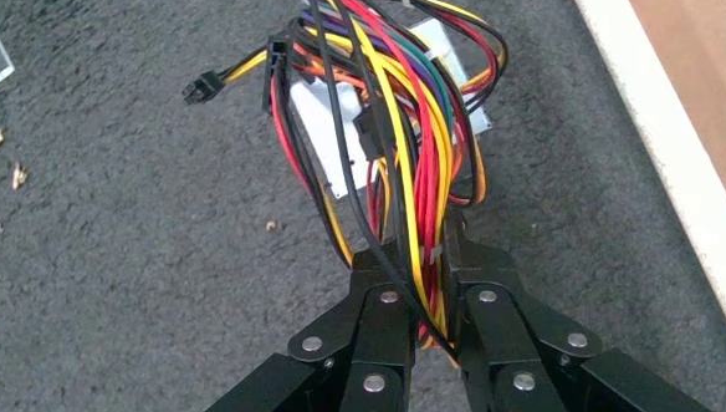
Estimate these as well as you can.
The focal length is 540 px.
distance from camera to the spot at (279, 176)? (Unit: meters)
0.465 m.

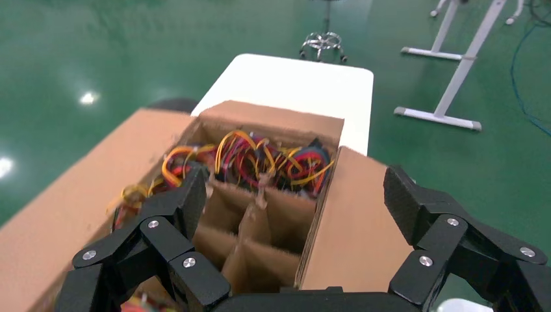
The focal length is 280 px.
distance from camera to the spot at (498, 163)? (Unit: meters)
1.682 m.

